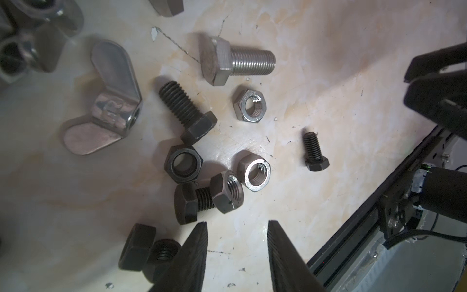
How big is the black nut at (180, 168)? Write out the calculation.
Physical size: about 2.1 cm
Endpoints: (176, 182), (189, 146)
Size in pixels = sqrt((189 - 176)^2 + (182 - 146)^2) = 38 px
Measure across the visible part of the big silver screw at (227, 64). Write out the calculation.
Physical size: about 4.6 cm
Endpoints: (200, 57), (265, 74)
Size in pixels = sqrt((265 - 200)^2 + (74 - 57)^2) = 67 px
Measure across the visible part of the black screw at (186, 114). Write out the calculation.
Physical size: about 3.3 cm
Endpoints: (163, 85), (204, 135)
Size in pixels = sqrt((204 - 163)^2 + (135 - 85)^2) = 65 px
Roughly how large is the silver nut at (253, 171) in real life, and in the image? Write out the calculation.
Physical size: about 2.7 cm
Endpoints: (241, 159), (267, 184)
Size in pixels = sqrt((267 - 241)^2 + (184 - 159)^2) = 36 px
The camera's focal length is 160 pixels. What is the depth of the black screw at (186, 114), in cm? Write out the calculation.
Distance from the camera = focal length * physical size / size in pixels = 160 * 3.3 / 65 = 8.1 cm
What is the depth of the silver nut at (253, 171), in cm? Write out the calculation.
Distance from the camera = focal length * physical size / size in pixels = 160 * 2.7 / 36 = 12.0 cm
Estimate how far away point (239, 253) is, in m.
0.138
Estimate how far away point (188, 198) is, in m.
0.092
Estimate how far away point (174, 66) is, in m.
0.098
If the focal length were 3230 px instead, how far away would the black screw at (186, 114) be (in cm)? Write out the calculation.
Distance from the camera = focal length * physical size / size in pixels = 3230 * 3.3 / 65 = 164.0 cm
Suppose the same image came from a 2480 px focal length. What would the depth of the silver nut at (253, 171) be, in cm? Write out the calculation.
Distance from the camera = focal length * physical size / size in pixels = 2480 * 2.7 / 36 = 186.0 cm
